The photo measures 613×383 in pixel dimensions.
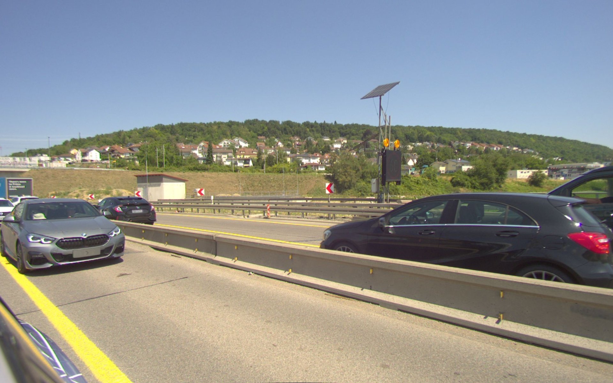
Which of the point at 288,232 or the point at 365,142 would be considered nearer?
the point at 288,232

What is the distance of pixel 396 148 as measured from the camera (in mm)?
14759

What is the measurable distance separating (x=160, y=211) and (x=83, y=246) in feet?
22.6

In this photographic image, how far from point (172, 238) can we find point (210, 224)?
839cm

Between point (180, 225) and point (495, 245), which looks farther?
point (180, 225)

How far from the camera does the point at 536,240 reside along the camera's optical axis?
364 centimetres

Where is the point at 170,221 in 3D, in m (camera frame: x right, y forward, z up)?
(-7.75, 18.81, -1.81)

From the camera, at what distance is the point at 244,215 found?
76.5ft

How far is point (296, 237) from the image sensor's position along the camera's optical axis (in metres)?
11.0

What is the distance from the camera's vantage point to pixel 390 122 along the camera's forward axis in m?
14.5

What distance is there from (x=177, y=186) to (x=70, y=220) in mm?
47347

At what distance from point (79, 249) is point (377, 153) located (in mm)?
11721

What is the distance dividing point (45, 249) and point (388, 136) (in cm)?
1255

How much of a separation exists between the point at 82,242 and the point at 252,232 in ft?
20.2

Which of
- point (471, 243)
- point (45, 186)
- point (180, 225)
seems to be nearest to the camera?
point (471, 243)

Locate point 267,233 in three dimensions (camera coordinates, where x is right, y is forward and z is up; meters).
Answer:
(-1.31, 12.12, -1.60)

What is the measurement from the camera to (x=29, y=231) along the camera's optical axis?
6846 mm

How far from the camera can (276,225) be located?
15.1 metres

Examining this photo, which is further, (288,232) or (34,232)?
(288,232)

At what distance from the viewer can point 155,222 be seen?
13279mm

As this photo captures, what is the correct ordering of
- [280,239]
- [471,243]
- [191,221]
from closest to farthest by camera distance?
[471,243], [280,239], [191,221]

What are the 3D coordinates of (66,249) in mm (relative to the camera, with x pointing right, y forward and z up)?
(-5077, 6871, -1244)

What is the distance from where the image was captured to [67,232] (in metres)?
7.01
